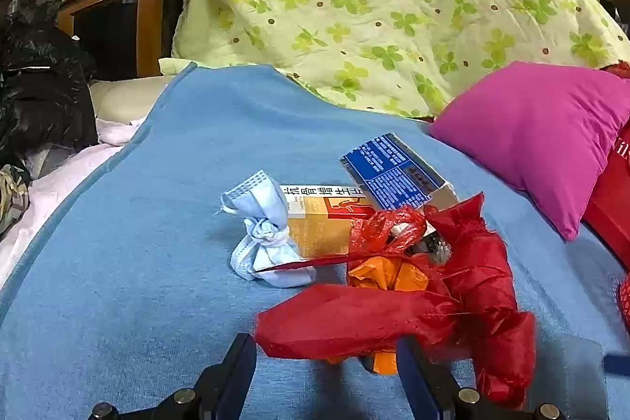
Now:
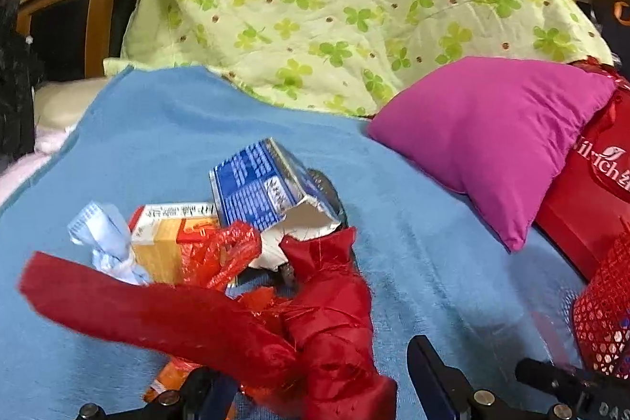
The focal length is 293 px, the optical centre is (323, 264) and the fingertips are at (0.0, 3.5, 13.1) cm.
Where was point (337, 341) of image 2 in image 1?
[492, 289]
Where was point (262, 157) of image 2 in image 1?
[392, 148]
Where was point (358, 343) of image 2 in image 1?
[505, 289]
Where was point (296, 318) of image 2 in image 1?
[455, 276]
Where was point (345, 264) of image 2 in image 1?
[483, 227]
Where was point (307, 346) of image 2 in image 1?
[468, 297]
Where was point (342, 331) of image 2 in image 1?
[494, 281]
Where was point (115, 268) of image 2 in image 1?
[275, 236]
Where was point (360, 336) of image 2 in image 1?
[506, 284]
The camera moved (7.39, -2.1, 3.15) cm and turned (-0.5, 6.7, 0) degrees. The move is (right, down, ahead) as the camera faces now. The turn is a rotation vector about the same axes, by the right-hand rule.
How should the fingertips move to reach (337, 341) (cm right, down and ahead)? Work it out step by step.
Match in image 1: (492, 289)
Lens distortion: too large to triangulate
Depth ≈ 11.9 cm
Right of the camera = (x − centre x) × depth ÷ focal length = (337 − 323) × 11.9 ÷ 293 = 0.6 cm
Down from the camera = (y − centre y) × depth ÷ focal length = (341 − 264) × 11.9 ÷ 293 = 3.1 cm
From the fingertips = (right, down, depth) − fingertips = (0.6, 3.1, 11.9) − (0.0, 3.5, 13.1) = (0.6, -0.4, -1.2) cm
Between the fingers? yes
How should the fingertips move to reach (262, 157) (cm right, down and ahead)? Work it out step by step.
Match in image 1: (392, 148)
Lens distortion: too large to triangulate
Depth ≈ 19.5 cm
Right of the camera ≈ -4.3 cm
Down from the camera ≈ -7.6 cm
From the fingertips = (right, down, depth) − fingertips = (-4.3, -7.6, 19.5) − (0.0, 3.5, 13.1) = (-4.3, -11.1, 6.4) cm
Between the fingers? no
